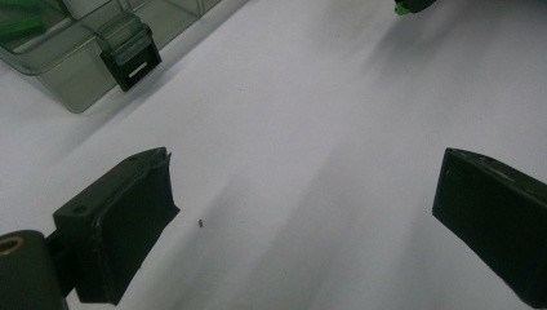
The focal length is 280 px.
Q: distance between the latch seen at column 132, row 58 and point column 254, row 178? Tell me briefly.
8.6 cm
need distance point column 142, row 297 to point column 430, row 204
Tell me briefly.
approx 13.4 cm
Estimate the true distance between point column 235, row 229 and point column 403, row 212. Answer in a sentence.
The distance is about 7.9 cm.
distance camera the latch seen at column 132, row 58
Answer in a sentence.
It's roughly 14.0 cm from the lens.
